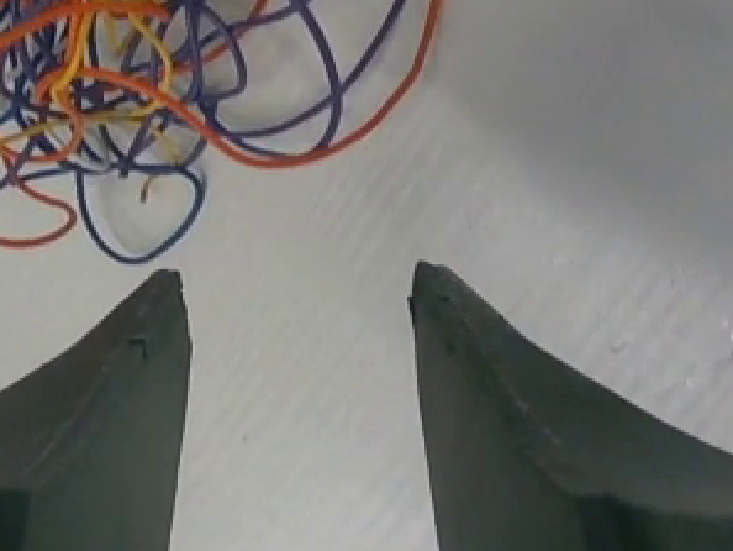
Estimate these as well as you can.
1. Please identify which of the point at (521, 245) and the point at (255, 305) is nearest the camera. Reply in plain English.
Should be the point at (521, 245).
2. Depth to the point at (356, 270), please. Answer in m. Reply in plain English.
Maybe 0.223 metres.
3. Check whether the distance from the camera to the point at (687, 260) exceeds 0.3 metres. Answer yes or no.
No
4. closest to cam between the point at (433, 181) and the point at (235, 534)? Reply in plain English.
The point at (433, 181) is closer to the camera.
